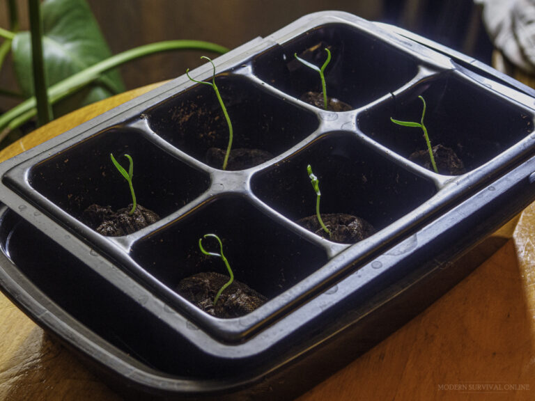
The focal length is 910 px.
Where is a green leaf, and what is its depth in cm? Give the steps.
Position in the image: (405, 123)
Edge pixels: (390, 120), (421, 125)
Size in pixels = √((421 − 390)² + (125 − 120)²) = 31 px
True size ≈ 1.4 cm
Depth = focal length × true size / size in pixels = 910 × 1.4 / 31 = 41.1 cm
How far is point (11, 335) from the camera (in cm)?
39.0
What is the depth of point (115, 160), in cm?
40.2
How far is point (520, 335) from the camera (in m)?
0.393
